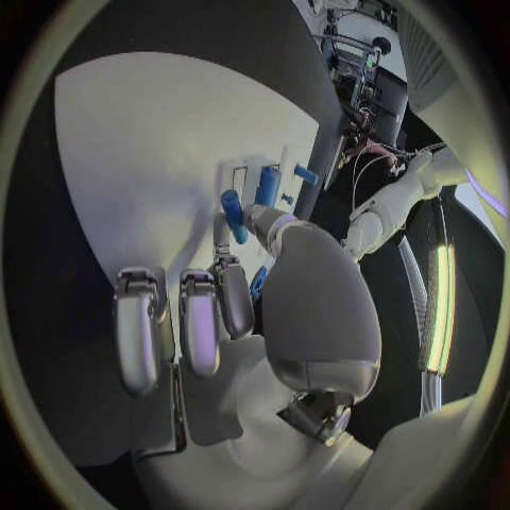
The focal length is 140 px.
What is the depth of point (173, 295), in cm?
13.6
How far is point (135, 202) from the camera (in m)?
0.07
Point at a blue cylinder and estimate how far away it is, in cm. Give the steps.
Location: (266, 193)
Edges: (259, 184), (278, 188)
Size in pixels = √((278 − 259)² + (188 − 184)²) = 19 px
Physical size ≈ 2.1 cm
Depth = focal length × physical size ÷ size in pixels = 140 × 2.1 ÷ 19 = 15.5 cm
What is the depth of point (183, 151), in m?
0.08
